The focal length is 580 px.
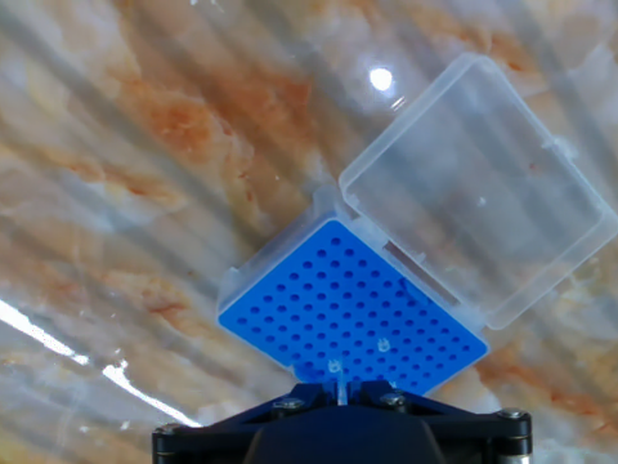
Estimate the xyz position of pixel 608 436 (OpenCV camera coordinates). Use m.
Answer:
(0.215, 0.147, 0.405)

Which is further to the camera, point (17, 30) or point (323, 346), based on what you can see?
point (323, 346)

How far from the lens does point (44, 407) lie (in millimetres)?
359

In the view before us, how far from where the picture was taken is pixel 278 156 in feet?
0.904

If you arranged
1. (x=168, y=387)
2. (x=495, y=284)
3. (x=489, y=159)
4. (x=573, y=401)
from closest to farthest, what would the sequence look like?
1. (x=489, y=159)
2. (x=495, y=284)
3. (x=168, y=387)
4. (x=573, y=401)

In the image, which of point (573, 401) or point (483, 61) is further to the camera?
point (573, 401)

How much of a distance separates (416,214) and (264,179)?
0.260 feet

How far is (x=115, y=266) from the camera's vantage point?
0.305 metres

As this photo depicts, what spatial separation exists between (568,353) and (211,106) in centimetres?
26.3

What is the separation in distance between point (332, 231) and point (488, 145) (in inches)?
3.48

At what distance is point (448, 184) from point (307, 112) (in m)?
0.080

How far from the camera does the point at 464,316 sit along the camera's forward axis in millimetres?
297

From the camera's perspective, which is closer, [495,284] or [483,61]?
[483,61]

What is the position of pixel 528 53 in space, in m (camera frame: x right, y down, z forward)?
(0.097, -0.079, 0.254)

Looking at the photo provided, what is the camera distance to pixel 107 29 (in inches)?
9.55

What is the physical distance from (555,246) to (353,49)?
0.157 meters

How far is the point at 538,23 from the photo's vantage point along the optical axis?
24.8cm

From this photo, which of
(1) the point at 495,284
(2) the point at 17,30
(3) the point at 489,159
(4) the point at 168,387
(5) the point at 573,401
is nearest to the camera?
(2) the point at 17,30

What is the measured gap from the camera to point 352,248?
0.265 metres

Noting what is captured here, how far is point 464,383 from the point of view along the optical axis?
367 millimetres

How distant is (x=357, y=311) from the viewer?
0.936 feet

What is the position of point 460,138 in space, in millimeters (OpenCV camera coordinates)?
(72, -45, 274)

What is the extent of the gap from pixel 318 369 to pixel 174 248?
9.7 cm
